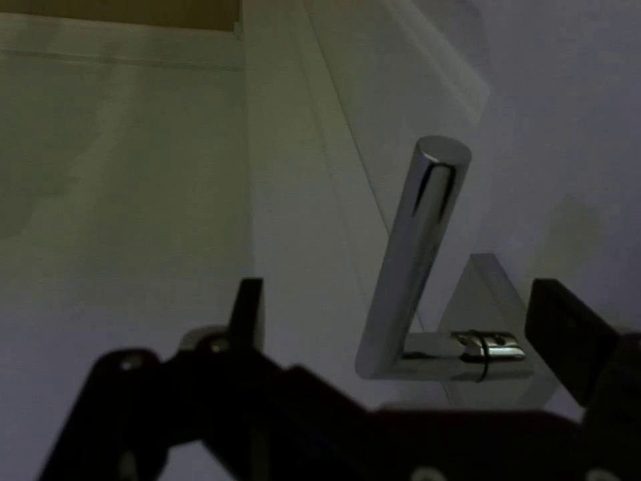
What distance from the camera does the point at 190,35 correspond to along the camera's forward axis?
3.398ft

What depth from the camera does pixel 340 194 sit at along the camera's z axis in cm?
42.5

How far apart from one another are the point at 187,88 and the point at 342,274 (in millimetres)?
609

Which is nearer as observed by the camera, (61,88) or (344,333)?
(344,333)

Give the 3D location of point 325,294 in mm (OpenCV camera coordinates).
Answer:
(3, 37, 339)

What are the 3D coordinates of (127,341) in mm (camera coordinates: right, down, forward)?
(-170, 89, 427)

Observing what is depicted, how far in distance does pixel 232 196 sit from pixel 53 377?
29.7cm

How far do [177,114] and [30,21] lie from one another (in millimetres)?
476

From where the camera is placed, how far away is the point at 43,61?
834 mm

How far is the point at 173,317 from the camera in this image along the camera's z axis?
17.88 inches

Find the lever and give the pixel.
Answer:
(414, 260)

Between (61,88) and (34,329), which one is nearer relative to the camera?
(34,329)

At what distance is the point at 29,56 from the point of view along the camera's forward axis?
0.840 m

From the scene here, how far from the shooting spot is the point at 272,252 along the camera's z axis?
1.201 ft

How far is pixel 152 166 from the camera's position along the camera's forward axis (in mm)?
639

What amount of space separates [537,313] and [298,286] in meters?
0.206

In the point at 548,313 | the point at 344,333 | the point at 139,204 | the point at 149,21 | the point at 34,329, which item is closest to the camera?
the point at 548,313

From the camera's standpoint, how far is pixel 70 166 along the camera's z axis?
0.618 meters
